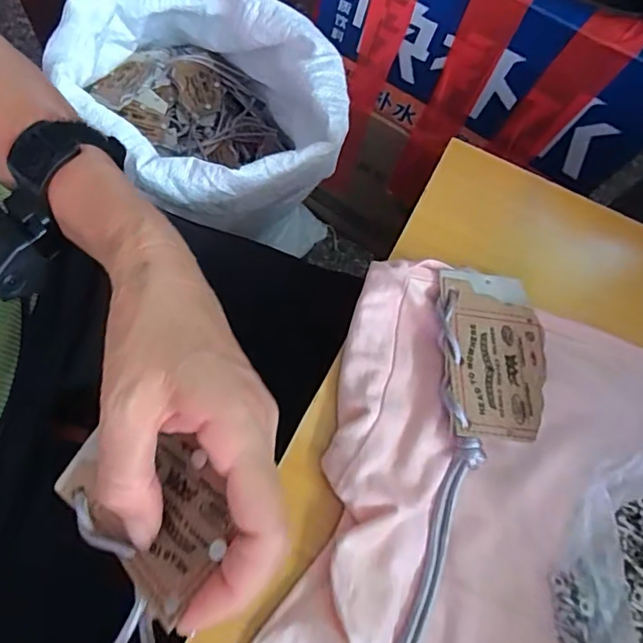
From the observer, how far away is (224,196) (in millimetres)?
435

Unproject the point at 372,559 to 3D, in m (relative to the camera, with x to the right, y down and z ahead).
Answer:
(0.019, 0.105, 0.263)

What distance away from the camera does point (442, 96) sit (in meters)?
0.53

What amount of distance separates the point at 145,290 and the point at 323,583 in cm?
15.5

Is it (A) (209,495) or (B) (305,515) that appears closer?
(A) (209,495)

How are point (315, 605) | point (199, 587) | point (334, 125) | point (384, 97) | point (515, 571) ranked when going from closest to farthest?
point (199, 587)
point (315, 605)
point (515, 571)
point (334, 125)
point (384, 97)

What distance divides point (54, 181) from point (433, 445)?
9.07 inches

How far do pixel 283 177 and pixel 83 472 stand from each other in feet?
0.93

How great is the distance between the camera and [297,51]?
1.521ft

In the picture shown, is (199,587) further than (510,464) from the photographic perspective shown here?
No

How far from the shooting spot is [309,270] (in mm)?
443

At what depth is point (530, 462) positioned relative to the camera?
0.29 meters

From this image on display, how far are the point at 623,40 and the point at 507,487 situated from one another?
0.35 meters

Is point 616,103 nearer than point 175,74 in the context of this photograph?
Yes

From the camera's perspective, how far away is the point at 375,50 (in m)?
0.52

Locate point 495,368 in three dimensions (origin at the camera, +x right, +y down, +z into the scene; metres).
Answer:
(0.085, 0.020, 0.289)

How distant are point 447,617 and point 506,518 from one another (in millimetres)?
53

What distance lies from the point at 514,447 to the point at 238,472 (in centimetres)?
16.2

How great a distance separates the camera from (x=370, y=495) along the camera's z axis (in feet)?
0.86

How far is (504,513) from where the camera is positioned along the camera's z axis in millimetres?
285

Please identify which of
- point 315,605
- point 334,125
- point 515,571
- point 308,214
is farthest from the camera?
point 308,214

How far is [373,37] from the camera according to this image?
511mm

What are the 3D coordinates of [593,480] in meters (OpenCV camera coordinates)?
(0.113, 0.064, 0.260)
